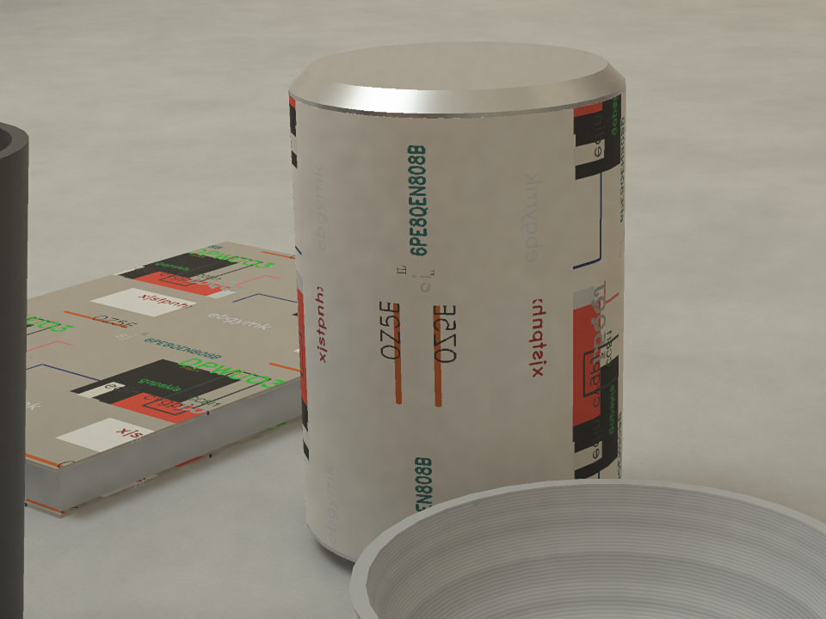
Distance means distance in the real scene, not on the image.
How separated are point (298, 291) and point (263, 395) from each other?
0.092 meters

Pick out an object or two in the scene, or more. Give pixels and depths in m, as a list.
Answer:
- book (157,371): 0.519 m

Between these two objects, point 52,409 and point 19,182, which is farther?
point 52,409

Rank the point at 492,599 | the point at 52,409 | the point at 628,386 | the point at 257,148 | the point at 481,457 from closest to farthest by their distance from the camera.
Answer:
1. the point at 492,599
2. the point at 481,457
3. the point at 52,409
4. the point at 628,386
5. the point at 257,148

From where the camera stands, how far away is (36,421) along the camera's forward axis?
0.482 metres

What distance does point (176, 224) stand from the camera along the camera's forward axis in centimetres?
73.6

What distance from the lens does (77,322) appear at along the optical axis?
566 millimetres

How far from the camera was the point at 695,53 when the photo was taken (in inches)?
43.88

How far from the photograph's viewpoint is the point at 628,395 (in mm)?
531

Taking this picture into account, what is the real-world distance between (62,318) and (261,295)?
0.063 m

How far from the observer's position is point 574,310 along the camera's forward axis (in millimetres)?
398

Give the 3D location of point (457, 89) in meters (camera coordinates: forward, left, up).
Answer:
(0.381, -0.009, 0.045)

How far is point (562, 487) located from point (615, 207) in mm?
64

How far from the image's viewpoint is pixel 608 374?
412 mm

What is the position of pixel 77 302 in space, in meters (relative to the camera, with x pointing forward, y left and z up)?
(0.587, 0.105, 0.002)

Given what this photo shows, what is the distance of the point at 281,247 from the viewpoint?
69.9cm

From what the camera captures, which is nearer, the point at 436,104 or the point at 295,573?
the point at 436,104

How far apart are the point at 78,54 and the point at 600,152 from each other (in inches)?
32.19
